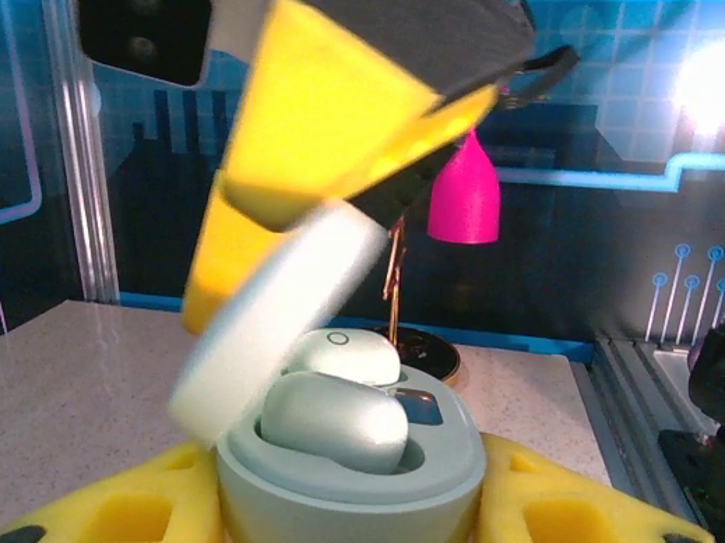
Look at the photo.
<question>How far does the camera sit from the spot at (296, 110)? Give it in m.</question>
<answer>about 0.10 metres</answer>
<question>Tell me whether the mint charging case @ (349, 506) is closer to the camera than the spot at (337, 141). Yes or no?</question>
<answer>yes</answer>
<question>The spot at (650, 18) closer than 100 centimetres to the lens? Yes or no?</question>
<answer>yes</answer>
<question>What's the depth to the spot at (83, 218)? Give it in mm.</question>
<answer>about 780 millimetres</answer>
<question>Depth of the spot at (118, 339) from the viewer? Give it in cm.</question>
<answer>about 68 centimetres</answer>
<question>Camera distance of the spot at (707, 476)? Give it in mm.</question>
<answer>about 427 millimetres</answer>
